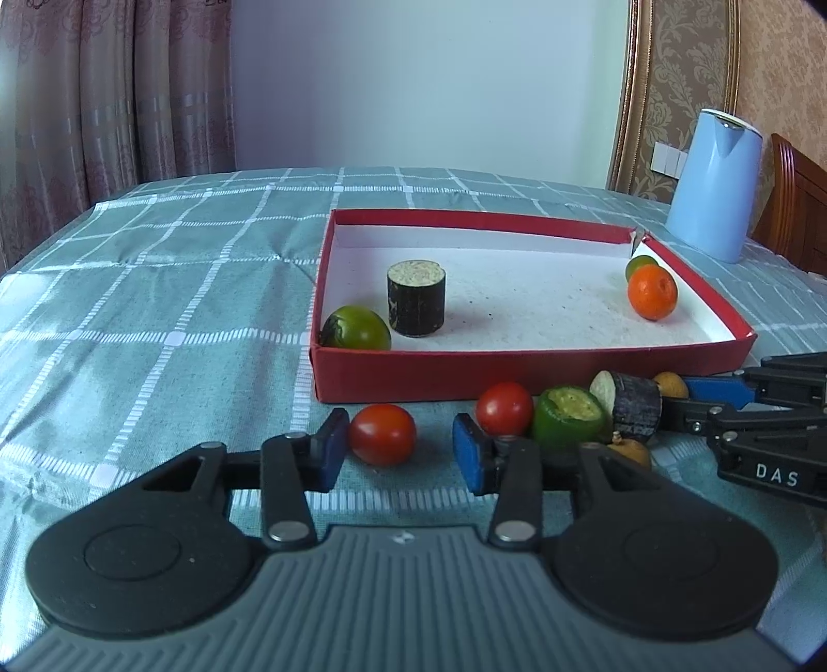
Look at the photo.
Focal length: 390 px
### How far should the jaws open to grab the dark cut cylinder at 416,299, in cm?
3.3 cm

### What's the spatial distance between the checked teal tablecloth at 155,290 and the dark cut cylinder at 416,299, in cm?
20.3 cm

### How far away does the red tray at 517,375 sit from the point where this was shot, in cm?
17.7 cm

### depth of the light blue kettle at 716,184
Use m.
0.408 m

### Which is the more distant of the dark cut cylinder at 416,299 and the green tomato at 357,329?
The dark cut cylinder

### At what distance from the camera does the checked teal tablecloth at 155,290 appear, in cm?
25.2 cm

